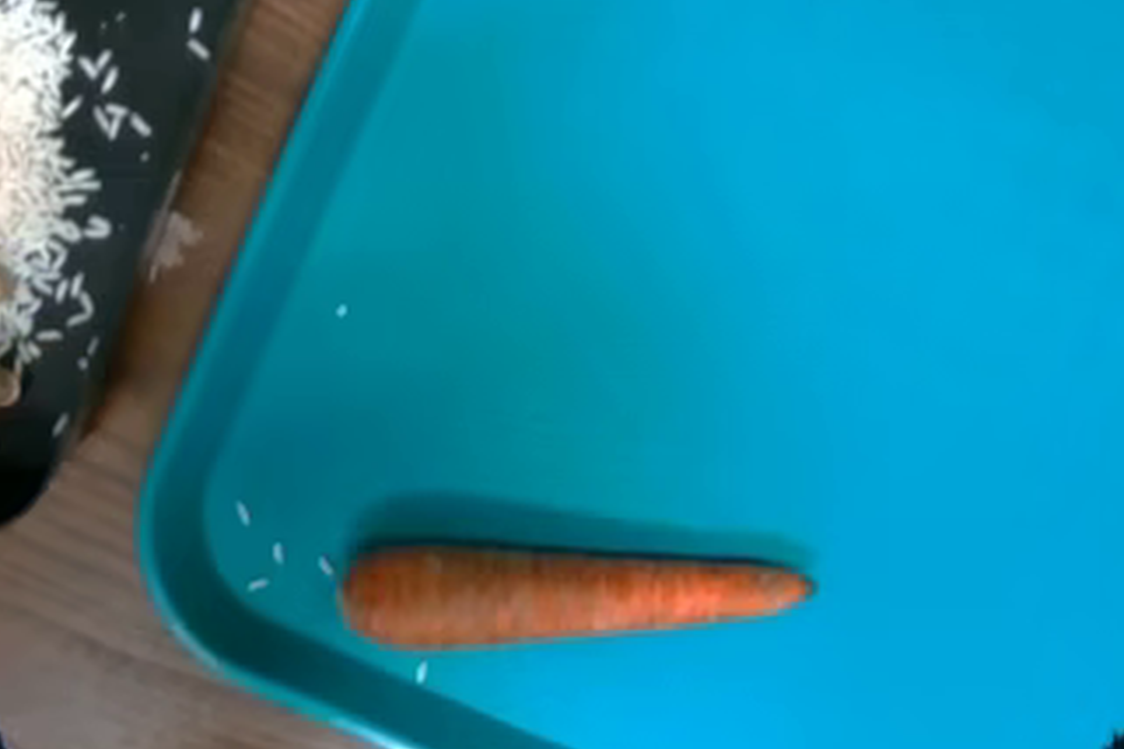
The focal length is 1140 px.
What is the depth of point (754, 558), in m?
0.327
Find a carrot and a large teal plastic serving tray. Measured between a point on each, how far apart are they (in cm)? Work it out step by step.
Carrot: at (432, 596), depth ≈ 30.2 cm
Large teal plastic serving tray: at (898, 222), depth ≈ 31.6 cm
Offset in the image plane ≈ 16.3 cm
Depth offset = 31.6 - 30.2 = 1.4 cm
Straight-line distance = √(offset in the image plane² + depth offset²) = √(16.3² + 1.4²) = 16.4 cm
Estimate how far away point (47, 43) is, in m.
0.298
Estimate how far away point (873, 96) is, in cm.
31.1
